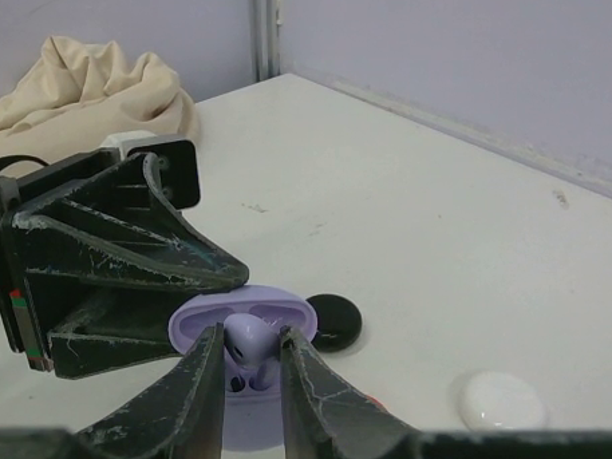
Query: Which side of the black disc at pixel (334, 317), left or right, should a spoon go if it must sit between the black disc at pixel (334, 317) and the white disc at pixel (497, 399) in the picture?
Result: Right
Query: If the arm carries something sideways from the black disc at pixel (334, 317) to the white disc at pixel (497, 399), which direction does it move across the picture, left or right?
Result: Right
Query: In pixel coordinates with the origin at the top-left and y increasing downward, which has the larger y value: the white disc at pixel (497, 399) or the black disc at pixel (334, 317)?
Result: The white disc
